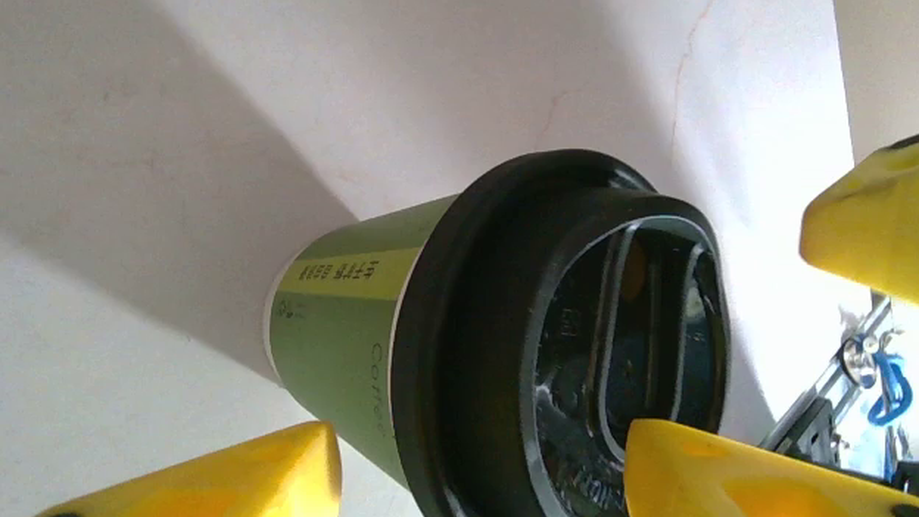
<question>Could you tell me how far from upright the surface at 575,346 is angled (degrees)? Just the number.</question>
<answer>59</answer>
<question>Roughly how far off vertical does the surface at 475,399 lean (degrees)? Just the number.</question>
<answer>8</answer>
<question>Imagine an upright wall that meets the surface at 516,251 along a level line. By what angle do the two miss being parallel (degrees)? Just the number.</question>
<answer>12</answer>
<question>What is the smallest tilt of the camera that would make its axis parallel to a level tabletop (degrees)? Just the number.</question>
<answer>52</answer>
